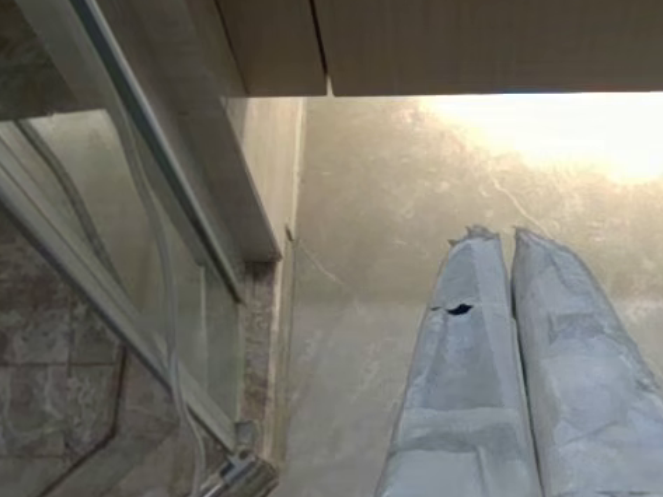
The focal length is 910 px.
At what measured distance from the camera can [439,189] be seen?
86.0 cm

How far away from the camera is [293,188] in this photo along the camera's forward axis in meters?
0.86

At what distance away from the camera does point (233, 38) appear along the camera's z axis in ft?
2.03

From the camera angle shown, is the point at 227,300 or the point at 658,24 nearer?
the point at 658,24

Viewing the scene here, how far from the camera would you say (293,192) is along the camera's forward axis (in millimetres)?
862

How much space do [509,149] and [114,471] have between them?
0.46 meters

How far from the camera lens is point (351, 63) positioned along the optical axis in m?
0.64

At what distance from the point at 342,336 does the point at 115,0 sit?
1.278 feet

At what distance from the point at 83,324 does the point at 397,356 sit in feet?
0.90

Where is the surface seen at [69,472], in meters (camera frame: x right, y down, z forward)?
(-0.209, 0.183, 0.736)

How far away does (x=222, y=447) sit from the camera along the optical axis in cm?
69.0

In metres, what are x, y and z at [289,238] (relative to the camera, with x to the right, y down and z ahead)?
(-0.037, -0.005, 0.838)

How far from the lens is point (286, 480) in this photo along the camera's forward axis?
2.426ft

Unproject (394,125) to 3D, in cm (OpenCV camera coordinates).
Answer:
(6.4, -11.7, 90.0)

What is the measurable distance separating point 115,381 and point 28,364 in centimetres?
7.7

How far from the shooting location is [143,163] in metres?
0.55

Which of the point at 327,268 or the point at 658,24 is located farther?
the point at 327,268

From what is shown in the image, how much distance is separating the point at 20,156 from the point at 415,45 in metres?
0.31

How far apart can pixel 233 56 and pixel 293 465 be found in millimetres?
332

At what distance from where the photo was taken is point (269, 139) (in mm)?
761
